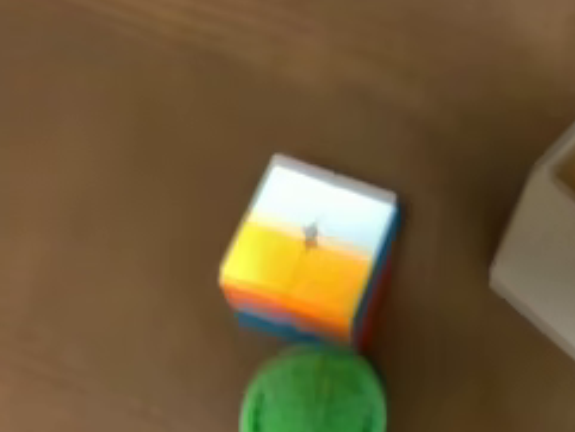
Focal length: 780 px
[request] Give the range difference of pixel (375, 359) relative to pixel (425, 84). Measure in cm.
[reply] That's about -5.0 cm.
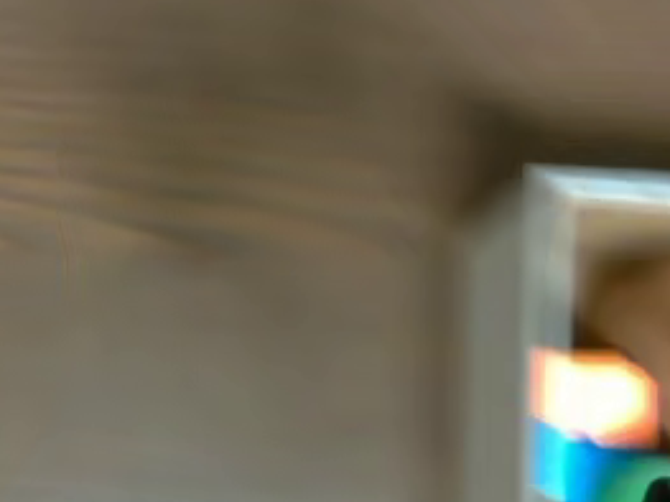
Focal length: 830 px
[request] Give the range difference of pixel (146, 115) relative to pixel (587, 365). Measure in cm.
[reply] That's about 5.7 cm.
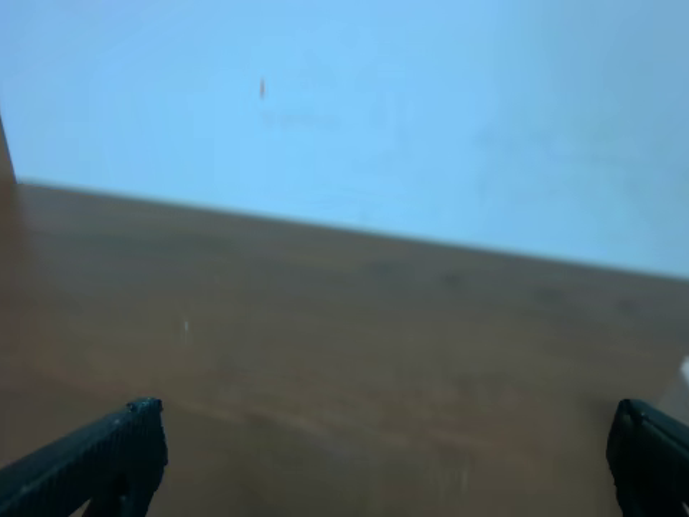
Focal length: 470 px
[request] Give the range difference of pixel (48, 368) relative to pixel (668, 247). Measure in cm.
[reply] That's about -21.6 cm.
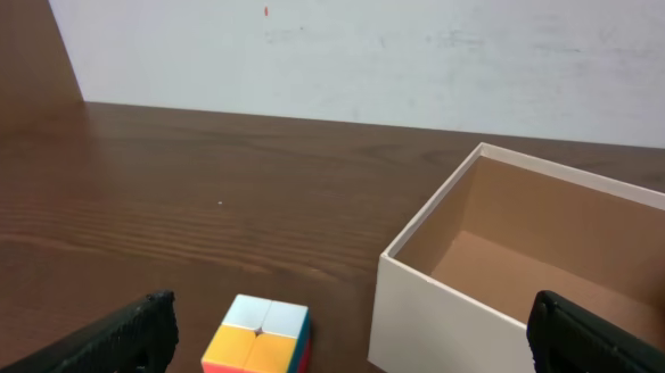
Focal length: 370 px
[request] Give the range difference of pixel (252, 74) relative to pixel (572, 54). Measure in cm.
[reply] That's about 9.5 cm.
